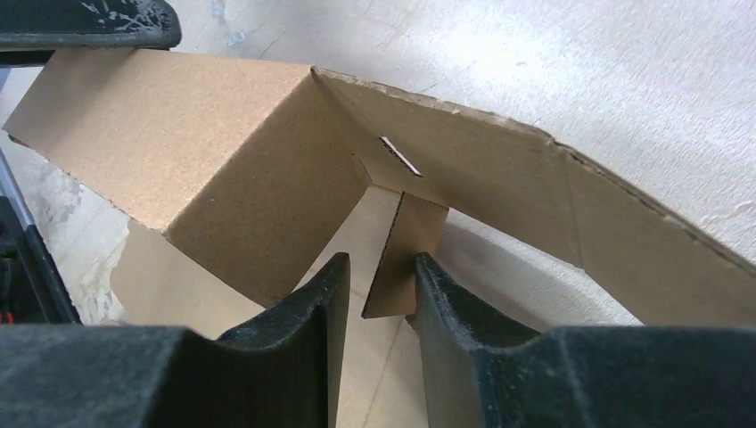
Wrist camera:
the cardboard at (x=234, y=147) L/R - Left
the cardboard at (x=234, y=147) observed depth - 9.9 cm
